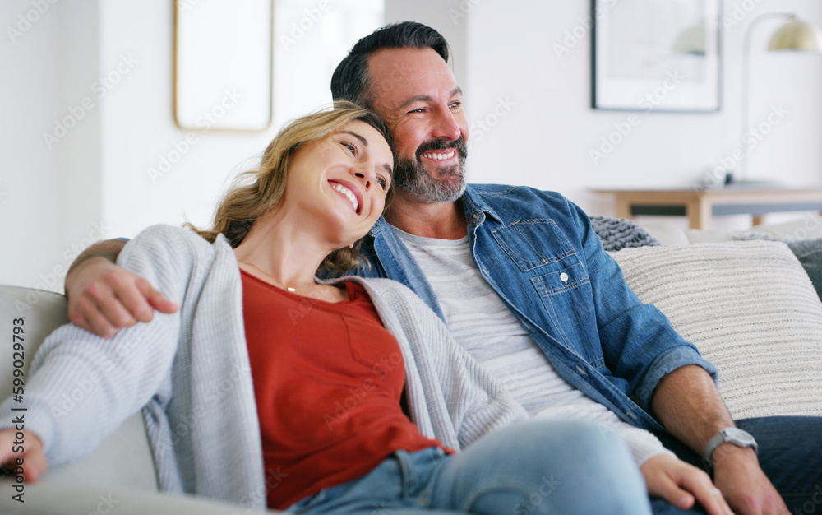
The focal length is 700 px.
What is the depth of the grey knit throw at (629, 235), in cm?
173.3
